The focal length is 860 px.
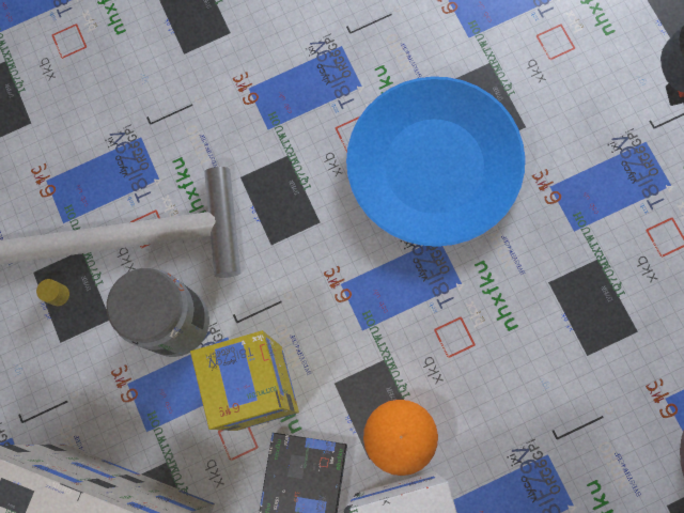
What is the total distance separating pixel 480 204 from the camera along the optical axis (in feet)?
2.830

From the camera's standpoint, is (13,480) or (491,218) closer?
(13,480)

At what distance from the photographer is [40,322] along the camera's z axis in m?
0.873

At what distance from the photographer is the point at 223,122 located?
2.977 feet

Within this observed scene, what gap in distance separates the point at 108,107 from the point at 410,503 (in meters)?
0.545

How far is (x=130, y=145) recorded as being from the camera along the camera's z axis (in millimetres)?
908

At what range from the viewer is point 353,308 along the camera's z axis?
858 millimetres

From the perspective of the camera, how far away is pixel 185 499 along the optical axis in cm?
78.2

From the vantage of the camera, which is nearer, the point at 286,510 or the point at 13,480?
the point at 13,480

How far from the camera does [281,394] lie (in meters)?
0.730

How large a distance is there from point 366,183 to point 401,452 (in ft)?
0.891

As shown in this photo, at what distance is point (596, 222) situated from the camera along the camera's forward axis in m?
0.861

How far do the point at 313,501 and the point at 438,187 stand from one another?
0.333 m

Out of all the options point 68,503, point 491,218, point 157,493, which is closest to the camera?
point 68,503

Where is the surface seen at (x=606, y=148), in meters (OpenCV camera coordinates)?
(0.271, -0.111, 0.877)

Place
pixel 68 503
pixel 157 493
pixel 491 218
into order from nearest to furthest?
1. pixel 68 503
2. pixel 157 493
3. pixel 491 218

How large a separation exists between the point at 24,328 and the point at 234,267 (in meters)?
0.228

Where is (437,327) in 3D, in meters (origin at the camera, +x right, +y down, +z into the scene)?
(0.095, 0.071, 0.849)

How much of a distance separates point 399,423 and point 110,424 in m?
0.292

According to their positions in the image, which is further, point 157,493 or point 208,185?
point 208,185

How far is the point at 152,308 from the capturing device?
74.7 cm

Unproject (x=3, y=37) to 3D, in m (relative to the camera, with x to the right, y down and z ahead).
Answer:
(-0.373, -0.241, 0.943)

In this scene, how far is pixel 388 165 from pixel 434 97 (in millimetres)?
85
